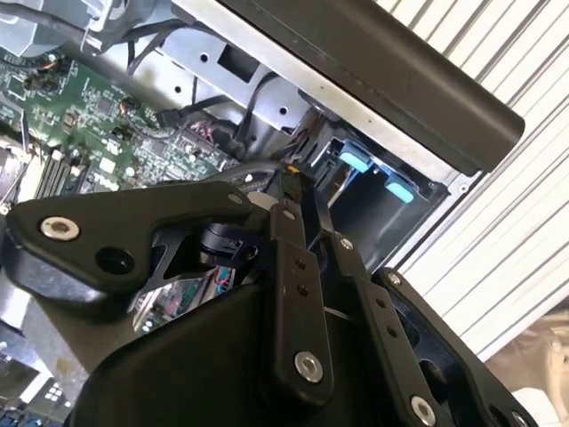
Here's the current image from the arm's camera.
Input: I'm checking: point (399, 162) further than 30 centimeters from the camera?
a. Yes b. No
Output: b
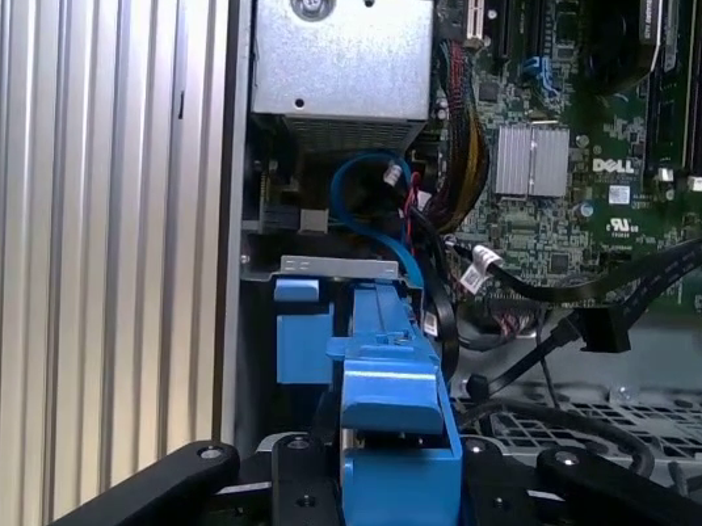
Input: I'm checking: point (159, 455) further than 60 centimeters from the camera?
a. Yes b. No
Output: b
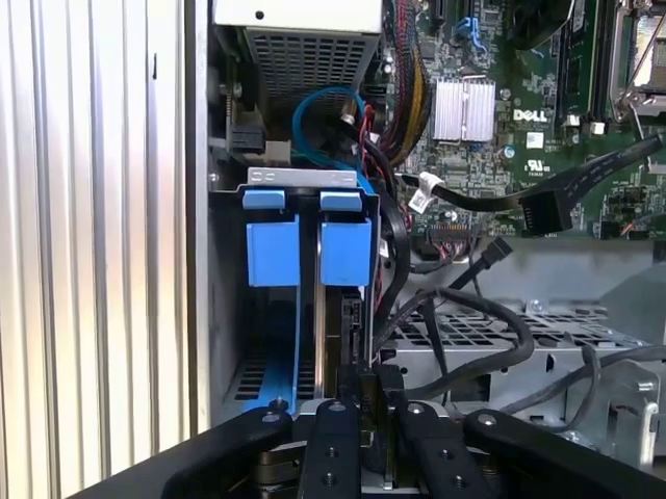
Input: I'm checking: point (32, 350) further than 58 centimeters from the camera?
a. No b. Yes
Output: a
